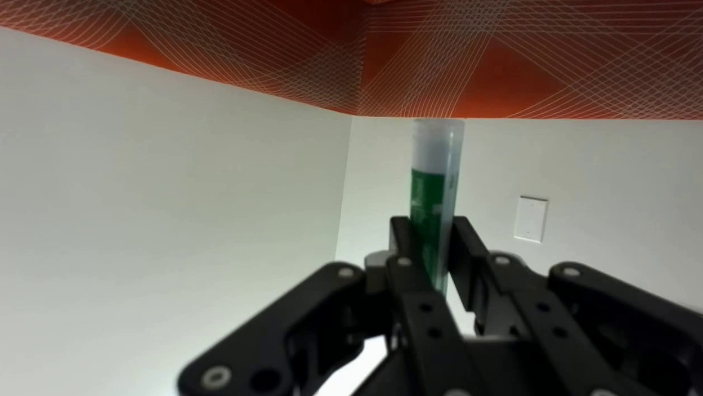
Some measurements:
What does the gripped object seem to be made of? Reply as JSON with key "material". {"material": "plastic"}
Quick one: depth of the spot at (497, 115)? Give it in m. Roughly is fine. 1.09
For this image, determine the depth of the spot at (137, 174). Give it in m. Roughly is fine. 1.06
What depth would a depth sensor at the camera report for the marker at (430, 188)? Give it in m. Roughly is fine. 0.15
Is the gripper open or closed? Closed around an object
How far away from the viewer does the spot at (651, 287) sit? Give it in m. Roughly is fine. 1.03
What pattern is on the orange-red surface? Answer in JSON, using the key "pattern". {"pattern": "thin, pale crisscrossing lines"}
